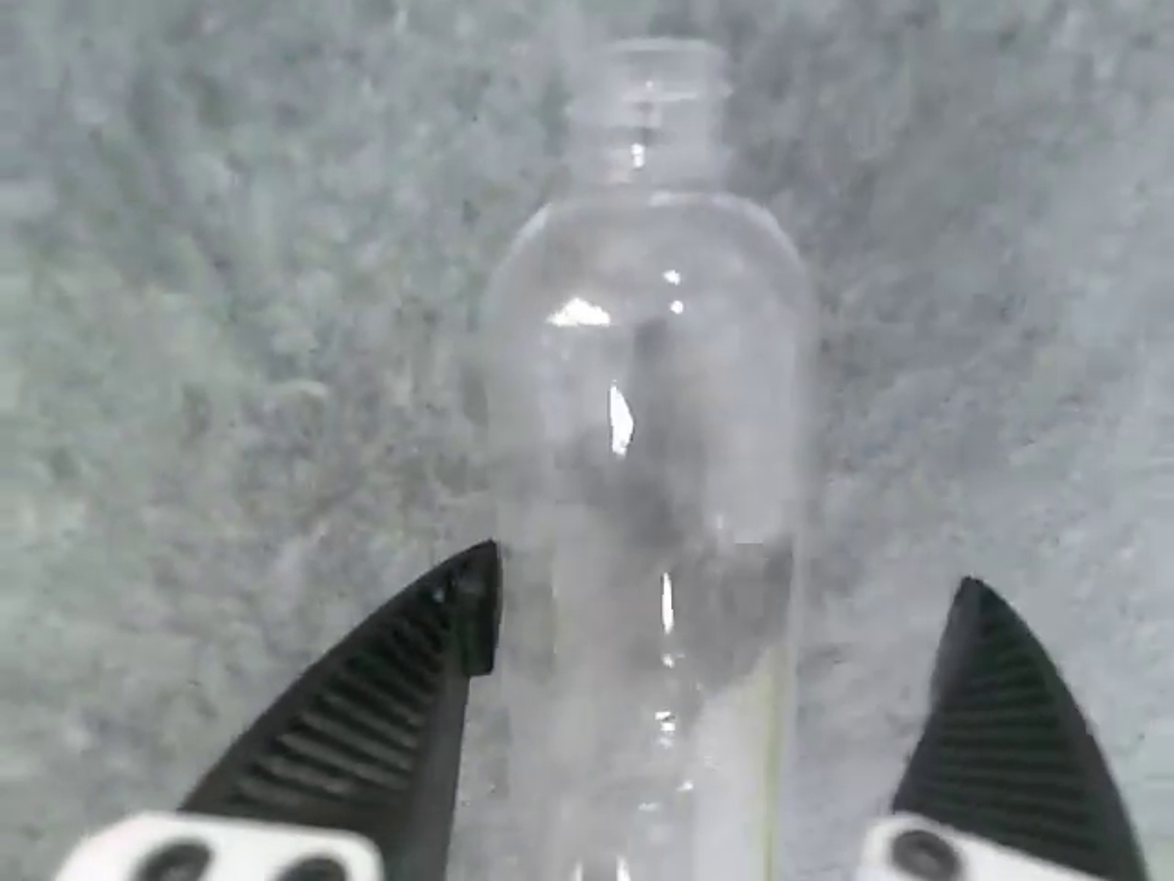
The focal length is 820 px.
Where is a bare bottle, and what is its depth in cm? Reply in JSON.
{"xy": [642, 368], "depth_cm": 11.8}
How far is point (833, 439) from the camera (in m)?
0.137
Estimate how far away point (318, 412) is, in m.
0.125
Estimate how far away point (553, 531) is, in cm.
12.6
